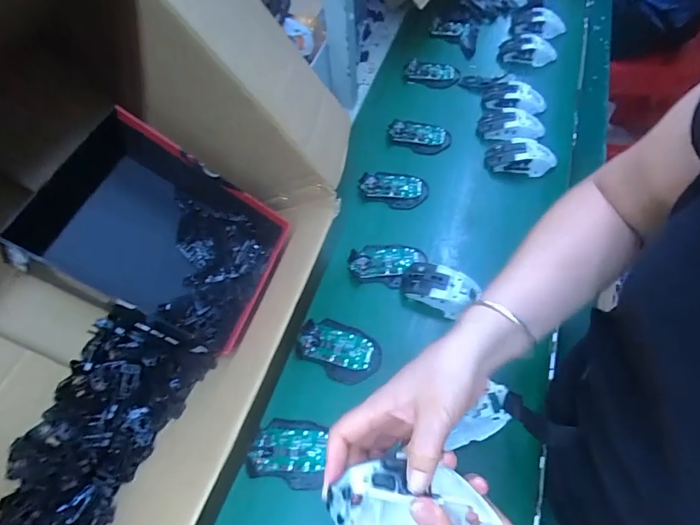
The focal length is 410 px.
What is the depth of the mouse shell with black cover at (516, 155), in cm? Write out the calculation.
Edges: (485, 152), (557, 161)
True size: about 12.6 cm
Apparent size = sqrt((557 - 485)^2 + (161 - 152)^2) = 73 px
Depth = focal length * true size / apparent size = 410 * 12.6 / 73 = 70.8 cm
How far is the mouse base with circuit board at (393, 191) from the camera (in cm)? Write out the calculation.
Edges: (358, 187), (427, 194)
True size: about 11.9 cm
Apparent size = sqrt((427 - 358)^2 + (194 - 187)^2) = 69 px
Depth = focal length * true size / apparent size = 410 * 11.9 / 69 = 70.7 cm
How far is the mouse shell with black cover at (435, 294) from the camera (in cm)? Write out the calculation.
Edges: (405, 271), (471, 304)
True size: about 10.5 cm
Apparent size = sqrt((471 - 405)^2 + (304 - 271)^2) = 74 px
Depth = focal length * true size / apparent size = 410 * 10.5 / 74 = 58.2 cm
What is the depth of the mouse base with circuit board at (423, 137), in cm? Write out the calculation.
Edges: (386, 132), (450, 143)
True size: about 12.0 cm
Apparent size = sqrt((450 - 386)^2 + (143 - 132)^2) = 65 px
Depth = focal length * true size / apparent size = 410 * 12.0 / 65 = 75.7 cm
